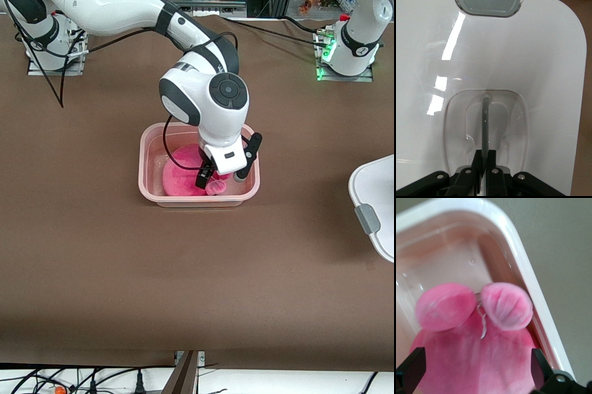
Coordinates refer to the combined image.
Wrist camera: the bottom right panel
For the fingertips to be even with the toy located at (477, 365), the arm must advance 1.9 cm.
